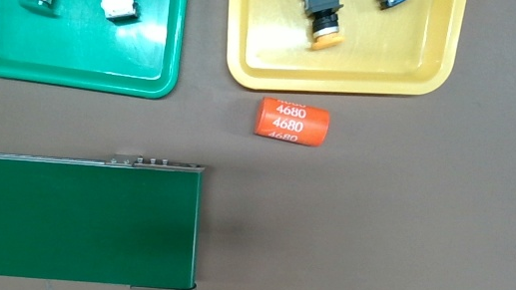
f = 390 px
Operator: Depth of the yellow tray @ (396, 51) from the viewer? Report lengths in cm. Just the number.
Robot: 47.1
Operator: Can the hand, opened 2cm, get around the orange cylinder? Yes or no?
Robot: no
Operator: Straight-line distance, the yellow tray @ (396, 51) to the orange cylinder @ (281, 121)? Report lengths in cm. Just the number.
Robot: 16.9
Operator: Roughly how long would you say the orange cylinder is? Report lengths in cm. Just the number.
Robot: 8.6
